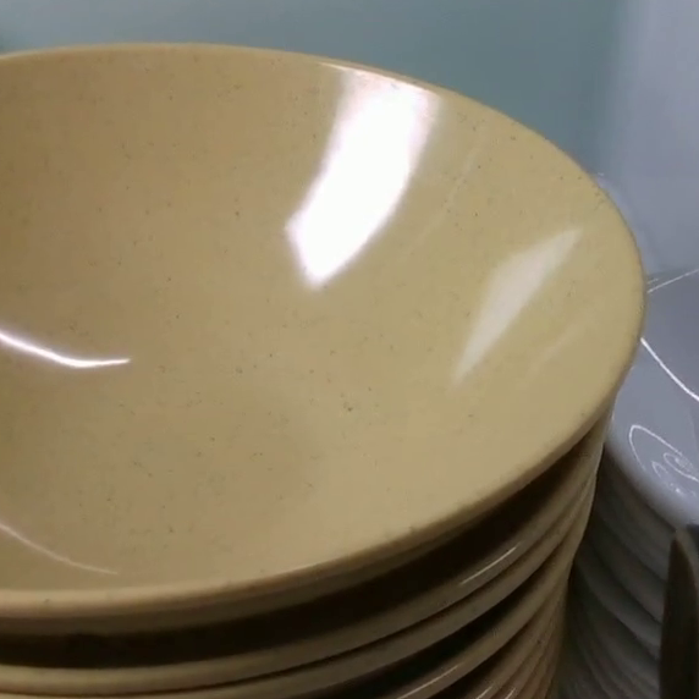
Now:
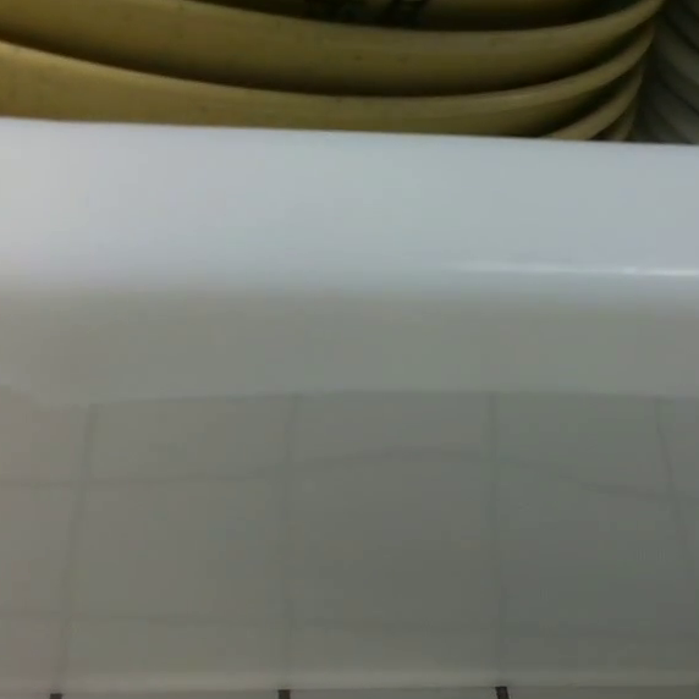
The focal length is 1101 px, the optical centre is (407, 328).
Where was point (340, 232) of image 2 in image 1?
out of view
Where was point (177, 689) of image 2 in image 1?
out of view
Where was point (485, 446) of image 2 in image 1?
out of view
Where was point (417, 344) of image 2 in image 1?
out of view
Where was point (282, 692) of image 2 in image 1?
out of view
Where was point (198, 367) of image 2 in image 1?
out of view
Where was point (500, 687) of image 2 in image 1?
out of view
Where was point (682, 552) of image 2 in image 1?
out of view
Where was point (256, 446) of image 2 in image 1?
out of view
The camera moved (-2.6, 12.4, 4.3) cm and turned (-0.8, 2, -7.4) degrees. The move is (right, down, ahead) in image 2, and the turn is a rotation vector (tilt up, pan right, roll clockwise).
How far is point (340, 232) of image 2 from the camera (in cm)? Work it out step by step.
Same point in image 1: out of view, so can't triangulate
Depth ≈ 13.0 cm
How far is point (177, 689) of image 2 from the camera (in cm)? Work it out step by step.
Same point in image 1: out of view, so can't triangulate
Depth ≈ 25.0 cm
